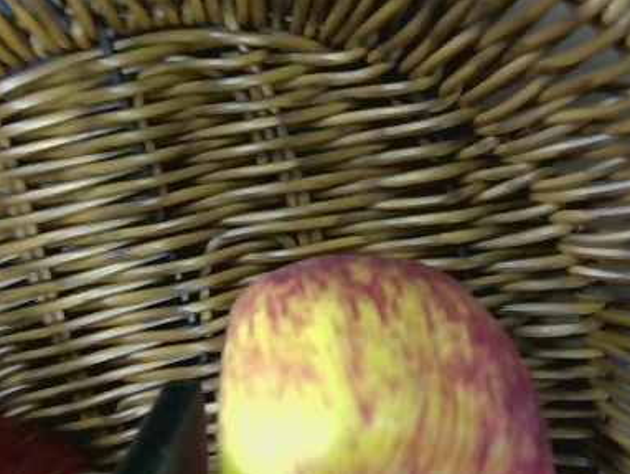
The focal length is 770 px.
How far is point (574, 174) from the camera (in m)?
0.18
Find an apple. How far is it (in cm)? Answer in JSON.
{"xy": [381, 425], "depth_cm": 13.6}
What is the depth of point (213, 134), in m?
0.18
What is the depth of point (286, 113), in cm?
18.5
